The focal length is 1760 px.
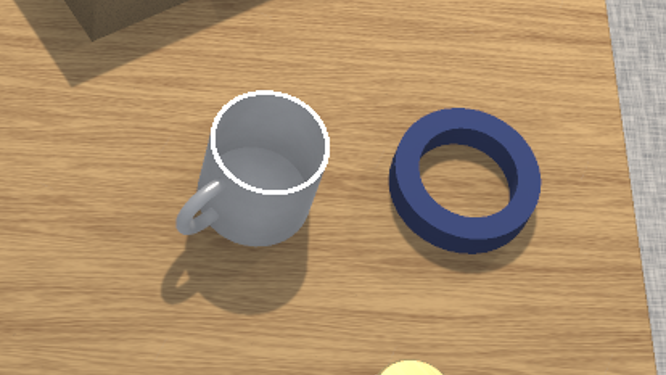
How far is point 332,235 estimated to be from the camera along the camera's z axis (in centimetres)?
128.2

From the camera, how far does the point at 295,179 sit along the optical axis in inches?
50.97

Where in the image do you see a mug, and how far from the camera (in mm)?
(263, 158), 1298 mm

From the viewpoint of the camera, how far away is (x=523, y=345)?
1.267m

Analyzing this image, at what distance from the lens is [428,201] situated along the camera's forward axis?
128.3 centimetres

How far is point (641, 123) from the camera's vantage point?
7.590 feet

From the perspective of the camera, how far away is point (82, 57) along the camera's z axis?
4.321ft

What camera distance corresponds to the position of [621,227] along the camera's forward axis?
1331 mm
